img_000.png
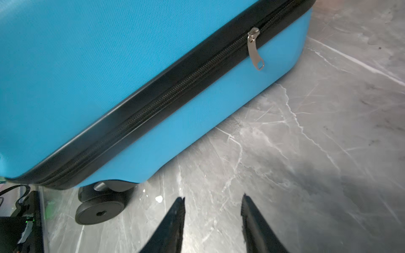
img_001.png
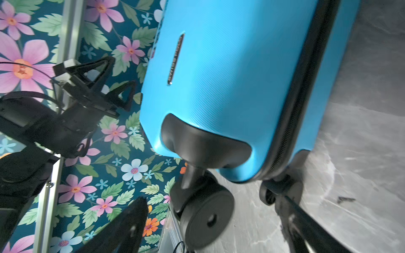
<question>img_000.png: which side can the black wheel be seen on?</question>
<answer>Left.</answer>
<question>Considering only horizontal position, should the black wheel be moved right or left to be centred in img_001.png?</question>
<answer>Left.</answer>
